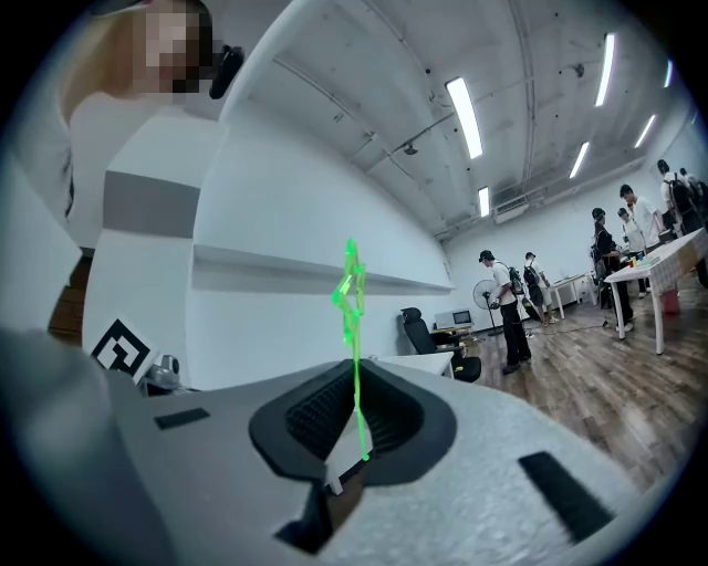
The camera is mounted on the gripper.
distance the surface at <391, 133> and the surface at <430, 352>
[centimeters]
=> 264
distance the surface at <433, 222> and the surface at <457, 163>
[centimeters]
=> 166
distance the surface at <496, 337> and the surface at <489, 244>
[centimeters]
=> 264
Compute the depth of the surface at <433, 222> in camera coordinates. [centimeters]
=> 395
depth from camera for the surface at <457, 163>
[centimeters]
=> 245
Can you tell how far the surface at <496, 337> is from the camera? [centimeters]
=> 315
Say which is nearer to the lens: the surface at <489, 244> or the surface at <391, 133>.
=> surface at <391, 133>
How far from the camera would you say the surface at <378, 253> is? [centimeters]
=> 163
